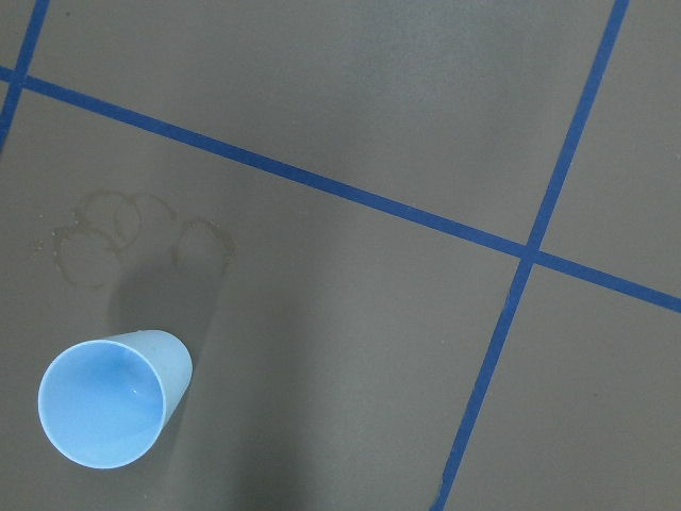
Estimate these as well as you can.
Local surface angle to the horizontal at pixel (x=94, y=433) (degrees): 85 degrees
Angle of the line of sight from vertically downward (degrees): 3 degrees
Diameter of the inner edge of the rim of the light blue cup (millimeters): 72 mm
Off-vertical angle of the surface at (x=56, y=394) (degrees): 5 degrees
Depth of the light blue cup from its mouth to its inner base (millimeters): 83 mm
